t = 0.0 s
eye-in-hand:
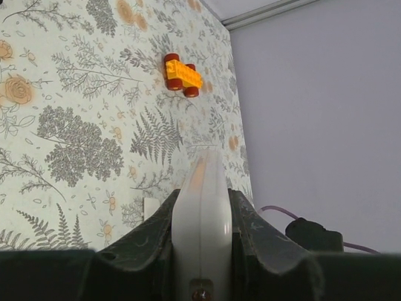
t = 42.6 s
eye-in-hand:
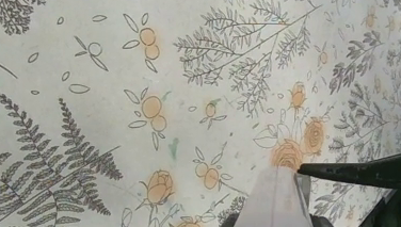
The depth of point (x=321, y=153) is 0.368 m.
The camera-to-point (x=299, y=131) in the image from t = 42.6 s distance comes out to 0.348 m.
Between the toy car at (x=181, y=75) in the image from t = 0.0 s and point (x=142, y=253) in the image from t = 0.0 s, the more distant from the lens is the toy car at (x=181, y=75) in the image from t = 0.0 s.
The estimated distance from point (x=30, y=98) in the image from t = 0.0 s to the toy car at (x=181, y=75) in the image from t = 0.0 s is 0.298 m.
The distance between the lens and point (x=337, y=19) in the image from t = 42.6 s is 0.382 m.
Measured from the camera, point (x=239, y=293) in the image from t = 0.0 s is 0.088 m away.
